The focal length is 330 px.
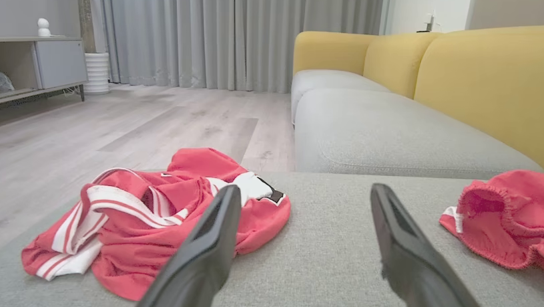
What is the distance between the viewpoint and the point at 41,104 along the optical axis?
270.9 cm

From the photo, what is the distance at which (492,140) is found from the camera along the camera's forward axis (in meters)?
0.867

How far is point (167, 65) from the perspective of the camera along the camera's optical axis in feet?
12.547

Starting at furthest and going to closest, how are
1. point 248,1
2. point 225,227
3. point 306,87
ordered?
point 248,1, point 306,87, point 225,227

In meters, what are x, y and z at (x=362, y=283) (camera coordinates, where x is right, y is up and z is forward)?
(0.077, -0.111, 0.267)

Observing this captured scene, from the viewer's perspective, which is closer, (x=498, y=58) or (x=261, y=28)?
(x=498, y=58)

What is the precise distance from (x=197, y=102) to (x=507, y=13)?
2405mm

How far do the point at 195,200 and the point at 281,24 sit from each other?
143.62 inches

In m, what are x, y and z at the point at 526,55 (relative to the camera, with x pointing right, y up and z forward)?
(0.728, 0.283, 0.867)

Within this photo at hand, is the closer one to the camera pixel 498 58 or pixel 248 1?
pixel 498 58

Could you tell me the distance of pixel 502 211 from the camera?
0.288 meters

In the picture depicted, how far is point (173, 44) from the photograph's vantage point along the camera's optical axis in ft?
12.336

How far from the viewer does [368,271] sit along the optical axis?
0.280 metres

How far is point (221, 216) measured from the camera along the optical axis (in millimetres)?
92

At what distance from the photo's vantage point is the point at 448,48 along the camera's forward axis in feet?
4.474

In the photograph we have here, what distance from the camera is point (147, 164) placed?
1560 mm

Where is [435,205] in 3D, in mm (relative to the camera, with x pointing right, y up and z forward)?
(210, -67, 397)

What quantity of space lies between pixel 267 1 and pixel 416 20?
169.3 centimetres

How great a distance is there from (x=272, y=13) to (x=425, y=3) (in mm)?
1745

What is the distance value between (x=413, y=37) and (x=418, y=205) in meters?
1.716

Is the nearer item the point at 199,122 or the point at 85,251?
the point at 85,251

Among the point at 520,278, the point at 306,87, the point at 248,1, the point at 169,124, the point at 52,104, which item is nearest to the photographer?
the point at 520,278

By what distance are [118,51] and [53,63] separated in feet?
4.644
